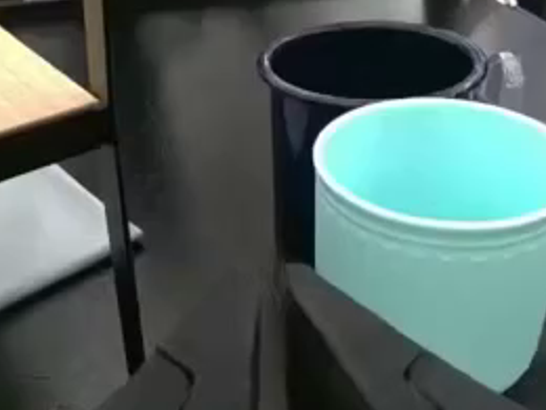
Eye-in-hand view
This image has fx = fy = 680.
delta depth the point at 213,179 vs the point at 437,154? Use cm. Reply in plain English. Around 14 cm, I think.
The point at 244,379 further away than the point at 51,339? True or false? False.
The point at 513,236: less than 30 cm from camera? True or false? True.
I'm wondering how far the point at 143,242 is from the point at 244,379. Use cm. Reply in plain English. The distance is about 28 cm.
What distance is there between the point at 61,287 and the point at 437,154? Use cm. Reply in plain English. ~18 cm
Taking 50 cm as the threshold, is the point at 143,242 beyond it from the camera? True or false? False.
